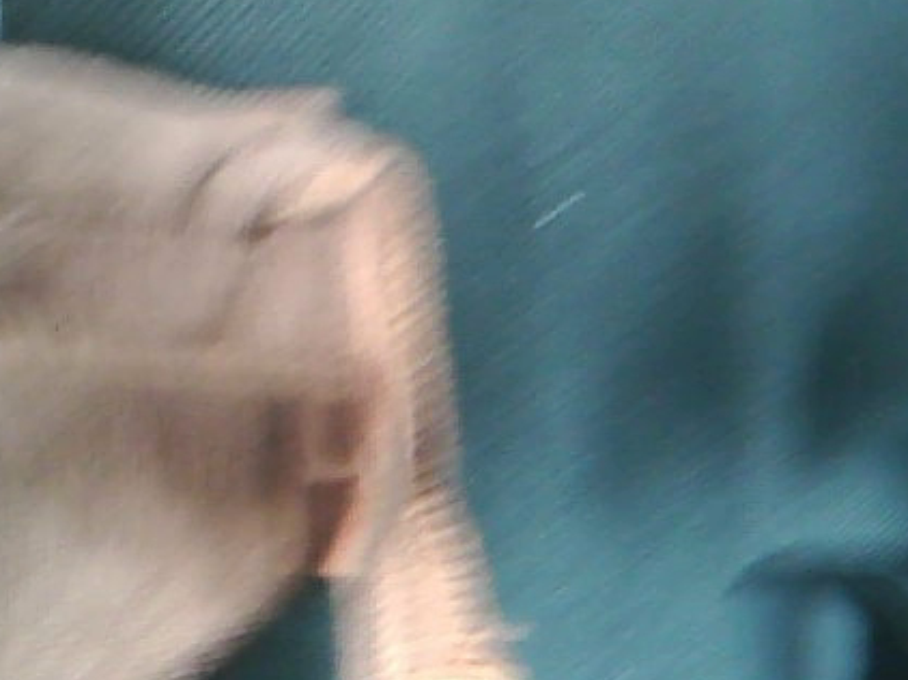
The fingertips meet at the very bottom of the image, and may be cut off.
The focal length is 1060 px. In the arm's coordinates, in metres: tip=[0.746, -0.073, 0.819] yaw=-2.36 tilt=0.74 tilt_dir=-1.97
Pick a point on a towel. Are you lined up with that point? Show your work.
Towel: pixel (108, 463)
Where the gripper would land if it went straight down: (285, 512)
Gap right in the image: about -0.028 m
Gap up in the image: about 0.012 m
Image right, in the arm's axes = (cos(yaw), sin(yaw)) = (cos(-2.36), sin(-2.36)) = (-0.710, -0.704)
Image up, in the arm's axes = (-sin(yaw), cos(yaw)) = (0.704, -0.710)
Move = gap right * image right + gap up * image up = -0.028 * (-0.710, -0.704) + 0.012 * (0.704, -0.710) = (0.028, 0.011) m
Target = tip + move = (0.746, -0.073) + (0.028, 0.011) = (0.774, -0.062) m
Length of the move = sqrt(0.028^2 + 0.011^2) = 0.030 m
Lined up (within 0.02 m)? 0.030 >= 0.02, so no
